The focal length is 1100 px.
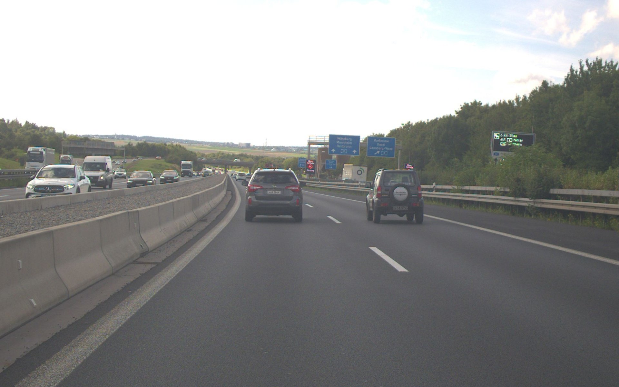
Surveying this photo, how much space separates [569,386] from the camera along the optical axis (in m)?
8.03

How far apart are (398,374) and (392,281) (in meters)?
7.42

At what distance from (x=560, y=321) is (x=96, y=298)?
573 centimetres

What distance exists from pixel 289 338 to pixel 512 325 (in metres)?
2.42

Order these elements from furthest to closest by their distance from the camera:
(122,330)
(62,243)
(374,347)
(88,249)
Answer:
1. (88,249)
2. (62,243)
3. (122,330)
4. (374,347)

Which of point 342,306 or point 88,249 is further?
point 88,249

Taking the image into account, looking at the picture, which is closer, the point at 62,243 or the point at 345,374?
the point at 345,374

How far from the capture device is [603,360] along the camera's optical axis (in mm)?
9221

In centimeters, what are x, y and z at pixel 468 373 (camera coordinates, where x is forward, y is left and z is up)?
(855, -124, -141)

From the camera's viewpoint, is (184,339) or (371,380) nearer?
(371,380)

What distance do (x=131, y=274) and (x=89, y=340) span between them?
22.9 feet

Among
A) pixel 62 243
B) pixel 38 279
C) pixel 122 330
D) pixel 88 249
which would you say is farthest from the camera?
pixel 88 249

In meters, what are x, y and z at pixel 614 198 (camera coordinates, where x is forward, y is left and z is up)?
(36.10, -10.02, -0.29)

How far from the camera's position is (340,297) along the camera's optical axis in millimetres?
13778

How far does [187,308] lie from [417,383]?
496cm

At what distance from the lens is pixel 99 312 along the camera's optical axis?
1251 centimetres

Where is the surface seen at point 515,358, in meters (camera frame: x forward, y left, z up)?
(9.31, -1.75, -1.41)

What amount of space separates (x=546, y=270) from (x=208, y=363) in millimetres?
10191

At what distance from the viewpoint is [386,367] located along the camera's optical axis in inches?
352

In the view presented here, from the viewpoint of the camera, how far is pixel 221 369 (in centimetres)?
872

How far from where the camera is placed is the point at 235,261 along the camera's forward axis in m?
19.3

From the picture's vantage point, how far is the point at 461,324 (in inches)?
451

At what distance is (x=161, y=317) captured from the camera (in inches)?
462
